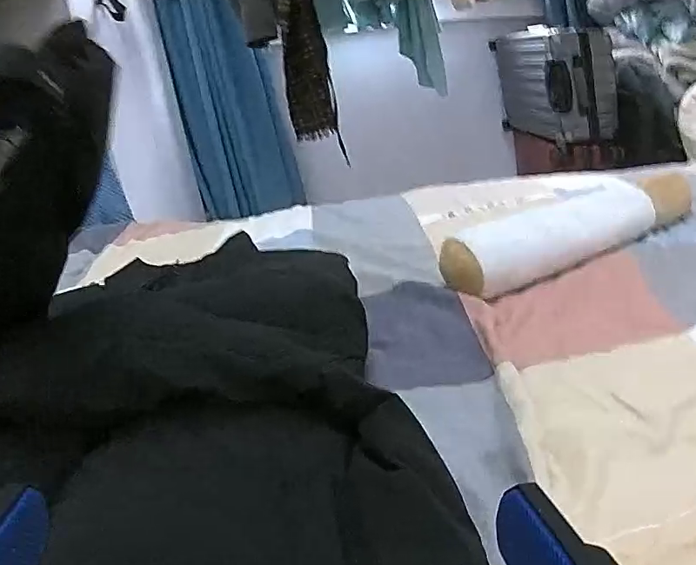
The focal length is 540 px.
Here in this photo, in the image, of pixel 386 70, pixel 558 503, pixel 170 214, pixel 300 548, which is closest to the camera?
pixel 300 548

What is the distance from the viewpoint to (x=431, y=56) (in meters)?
1.64

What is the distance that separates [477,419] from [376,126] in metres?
2.04

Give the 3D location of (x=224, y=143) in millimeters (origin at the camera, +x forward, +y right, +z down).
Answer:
(2135, -497, -583)

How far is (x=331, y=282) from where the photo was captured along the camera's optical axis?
1.513 ft

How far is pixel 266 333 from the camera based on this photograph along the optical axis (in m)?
0.39

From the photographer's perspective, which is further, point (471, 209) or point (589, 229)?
point (471, 209)

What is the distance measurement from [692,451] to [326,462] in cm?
25.9

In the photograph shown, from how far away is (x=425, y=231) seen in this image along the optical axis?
2.448 ft

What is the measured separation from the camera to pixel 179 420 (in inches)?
14.02

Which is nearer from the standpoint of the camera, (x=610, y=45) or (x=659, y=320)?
(x=659, y=320)

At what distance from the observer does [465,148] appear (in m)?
2.31

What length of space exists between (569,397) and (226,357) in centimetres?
26.0

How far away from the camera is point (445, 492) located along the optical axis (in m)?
0.25

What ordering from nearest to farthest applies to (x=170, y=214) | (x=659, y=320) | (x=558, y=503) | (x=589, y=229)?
1. (x=558, y=503)
2. (x=659, y=320)
3. (x=589, y=229)
4. (x=170, y=214)

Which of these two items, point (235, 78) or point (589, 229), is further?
point (235, 78)

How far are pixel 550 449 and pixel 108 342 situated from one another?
1.095ft

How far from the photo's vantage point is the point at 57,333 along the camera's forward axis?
38.8 centimetres

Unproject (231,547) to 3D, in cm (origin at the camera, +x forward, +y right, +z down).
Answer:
(25.2, -5.8, 13.9)

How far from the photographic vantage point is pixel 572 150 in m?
1.73

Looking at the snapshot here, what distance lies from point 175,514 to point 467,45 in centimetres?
227.4

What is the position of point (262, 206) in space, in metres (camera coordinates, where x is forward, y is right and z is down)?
(2.257, -0.361, -0.328)

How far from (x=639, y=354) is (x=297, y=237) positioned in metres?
0.52
